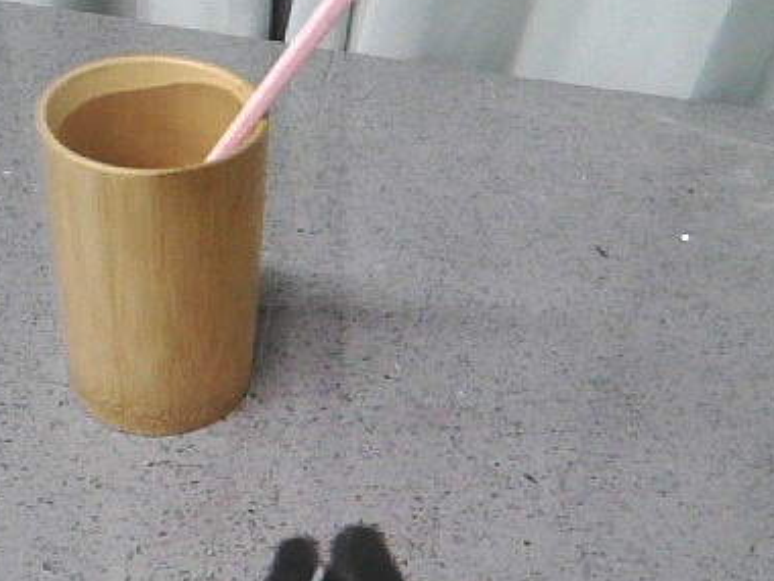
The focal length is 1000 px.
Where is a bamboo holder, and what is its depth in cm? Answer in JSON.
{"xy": [155, 227], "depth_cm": 33.9}
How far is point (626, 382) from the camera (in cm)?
46.5
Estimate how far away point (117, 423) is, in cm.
40.8
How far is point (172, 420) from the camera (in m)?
0.41
